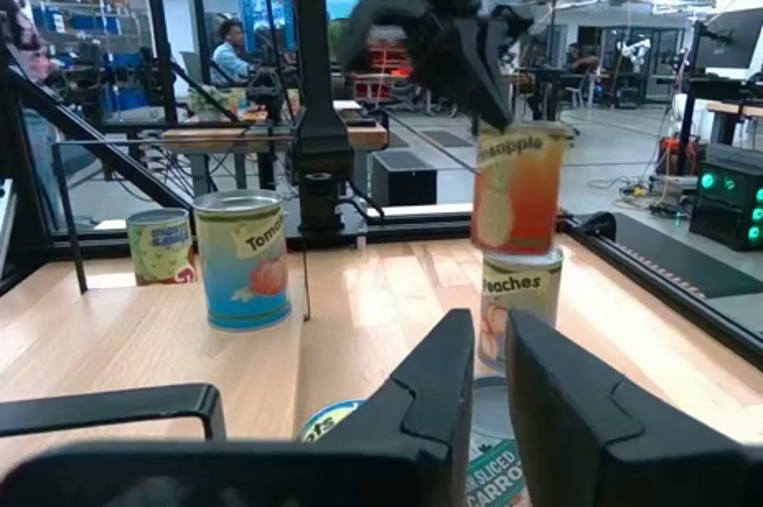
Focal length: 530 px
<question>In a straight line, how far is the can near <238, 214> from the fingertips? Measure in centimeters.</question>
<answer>33.6</answer>
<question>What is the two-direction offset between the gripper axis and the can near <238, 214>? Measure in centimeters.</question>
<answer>left by 16.5 / down by 6.1</answer>
